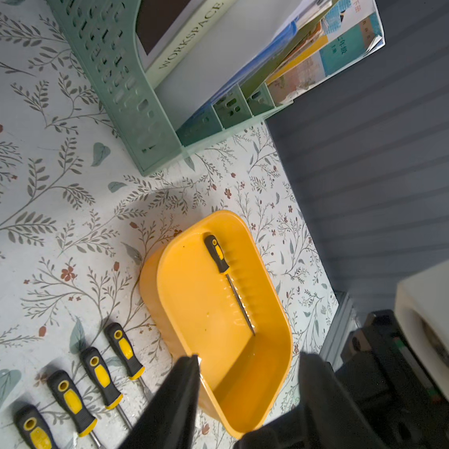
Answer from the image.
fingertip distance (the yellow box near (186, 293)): 26.9 cm
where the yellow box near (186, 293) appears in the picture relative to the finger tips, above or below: above
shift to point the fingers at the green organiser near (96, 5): left 14.6 cm, then up 14.3 cm
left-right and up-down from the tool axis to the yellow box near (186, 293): left 7.7 cm, then down 15.4 cm
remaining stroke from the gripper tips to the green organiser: 25.9 cm
